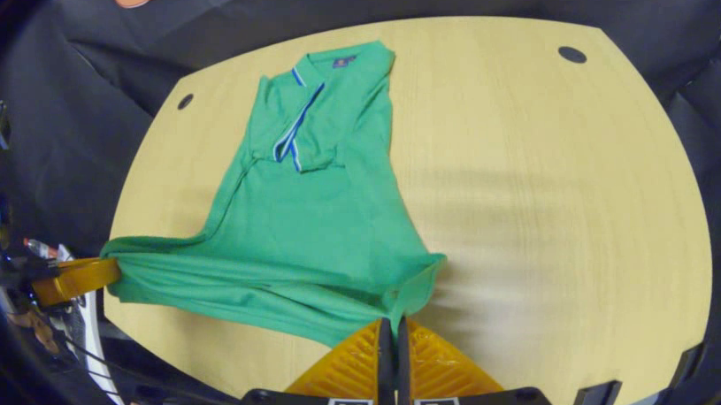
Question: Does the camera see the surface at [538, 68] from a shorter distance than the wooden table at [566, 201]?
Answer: Nope

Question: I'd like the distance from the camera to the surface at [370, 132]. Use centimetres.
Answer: Around 35.6 centimetres

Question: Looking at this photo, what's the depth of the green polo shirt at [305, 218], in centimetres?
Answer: Around 33.3 centimetres

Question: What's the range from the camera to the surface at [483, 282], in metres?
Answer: Around 0.253 metres

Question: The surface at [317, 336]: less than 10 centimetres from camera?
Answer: Nope

